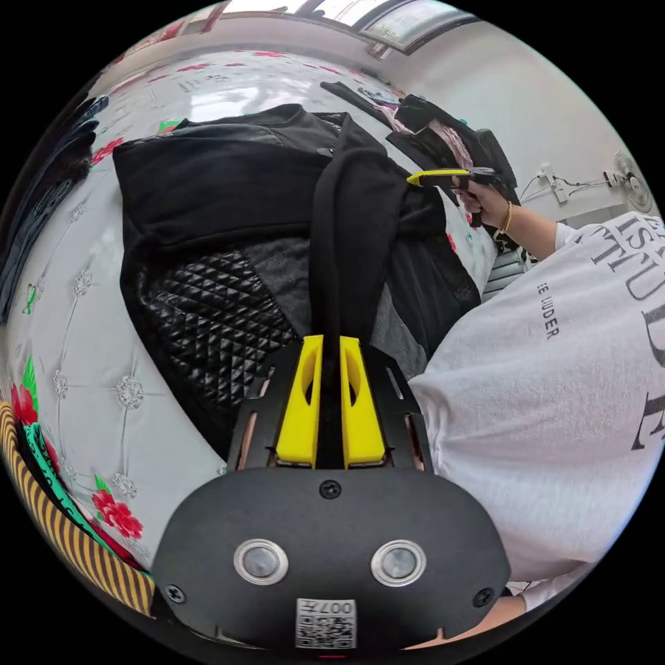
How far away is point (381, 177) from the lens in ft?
0.874

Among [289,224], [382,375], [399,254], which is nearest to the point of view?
[382,375]

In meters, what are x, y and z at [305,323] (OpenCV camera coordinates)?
(-0.030, -0.014, 0.199)

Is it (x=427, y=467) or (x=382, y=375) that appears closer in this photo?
(x=427, y=467)

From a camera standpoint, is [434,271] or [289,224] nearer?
[289,224]

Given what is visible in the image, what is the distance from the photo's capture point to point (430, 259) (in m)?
0.312

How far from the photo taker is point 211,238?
153 millimetres

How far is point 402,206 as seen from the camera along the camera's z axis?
0.285m

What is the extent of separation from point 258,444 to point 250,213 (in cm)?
21.3

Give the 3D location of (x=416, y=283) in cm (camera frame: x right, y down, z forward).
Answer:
(12.9, -8.5, 28.4)

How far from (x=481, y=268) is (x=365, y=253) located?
0.493 meters

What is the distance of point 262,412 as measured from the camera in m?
0.073

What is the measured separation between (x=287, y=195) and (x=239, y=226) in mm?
75

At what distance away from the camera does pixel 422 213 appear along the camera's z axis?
297 mm

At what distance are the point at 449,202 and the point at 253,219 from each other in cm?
58.9

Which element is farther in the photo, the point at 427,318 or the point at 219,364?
the point at 427,318

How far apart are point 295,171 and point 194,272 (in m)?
0.190

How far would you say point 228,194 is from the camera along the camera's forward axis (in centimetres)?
16.0

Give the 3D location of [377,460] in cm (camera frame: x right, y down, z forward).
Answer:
(1.5, 4.4, 6.1)

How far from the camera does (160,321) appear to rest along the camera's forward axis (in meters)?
0.123

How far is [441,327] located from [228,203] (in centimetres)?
34.8

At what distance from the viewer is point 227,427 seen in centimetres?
15.0

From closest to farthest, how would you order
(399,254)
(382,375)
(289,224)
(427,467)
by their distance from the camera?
(427,467) → (382,375) → (289,224) → (399,254)
